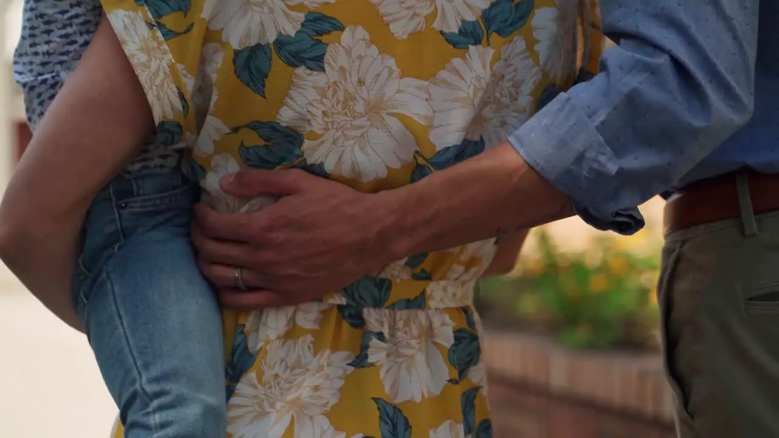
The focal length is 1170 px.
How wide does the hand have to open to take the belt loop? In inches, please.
It measures about 0.4 in.
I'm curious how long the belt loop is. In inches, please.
2.2 in or so.
